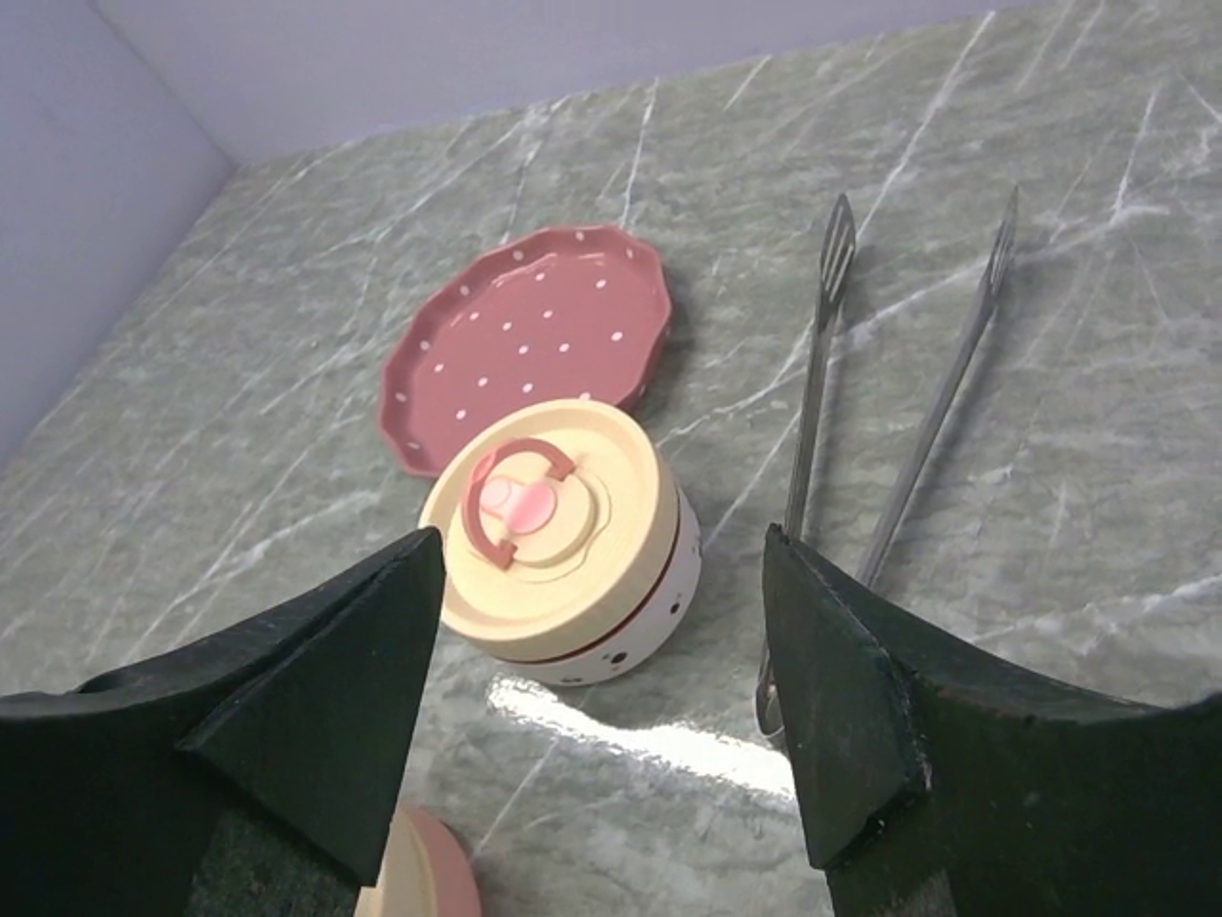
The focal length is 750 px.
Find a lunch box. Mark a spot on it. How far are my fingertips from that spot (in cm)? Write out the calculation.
Where the fingertips would meet: pixel (598, 547), depth: about 14.9 cm
Lunch box: pixel (575, 575), depth: about 29.6 cm
Ahead = object depth - fingertip depth = 29.6 - 14.9 = 14.7 cm
Right of the fingertips: about -1.4 cm
Down from the fingertips: about 3.0 cm
Distance = sqrt(ahead^2 + right^2 + down^2) = sqrt(14.7^2 + (-1.4)^2 + 3.0^2) = 15.1 cm
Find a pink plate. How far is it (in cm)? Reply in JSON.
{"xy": [526, 344], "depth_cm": 46.3}
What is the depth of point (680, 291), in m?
0.45
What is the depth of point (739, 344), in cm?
40.9
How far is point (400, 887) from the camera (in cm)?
26.4
